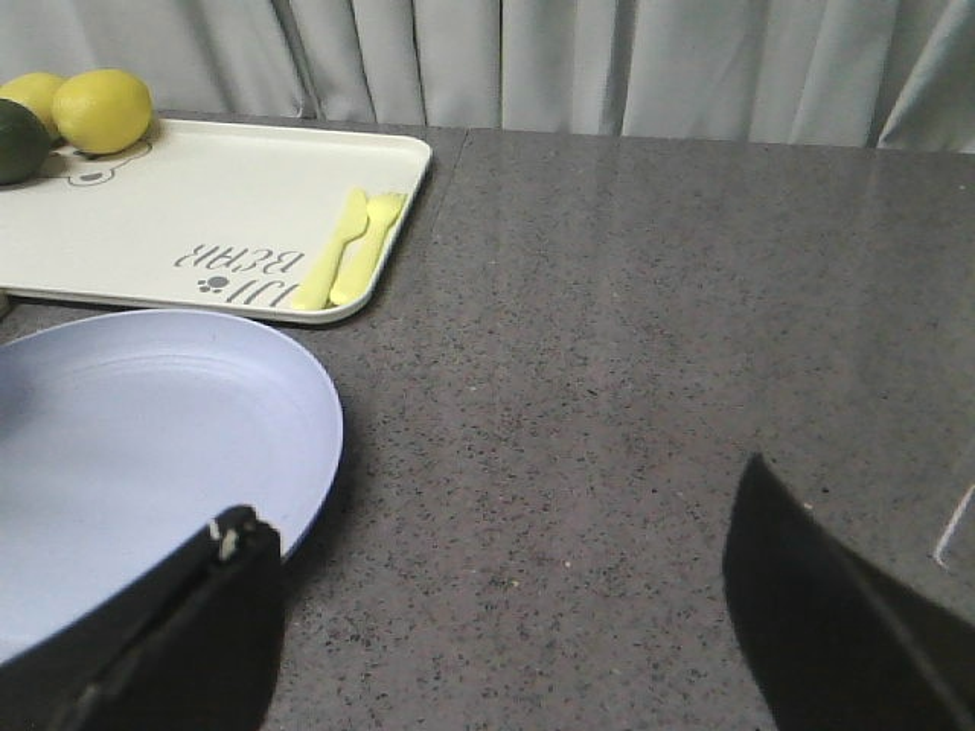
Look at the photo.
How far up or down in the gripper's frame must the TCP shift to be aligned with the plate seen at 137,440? Down: 11.0 centimetres
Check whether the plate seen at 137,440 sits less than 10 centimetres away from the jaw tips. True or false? False
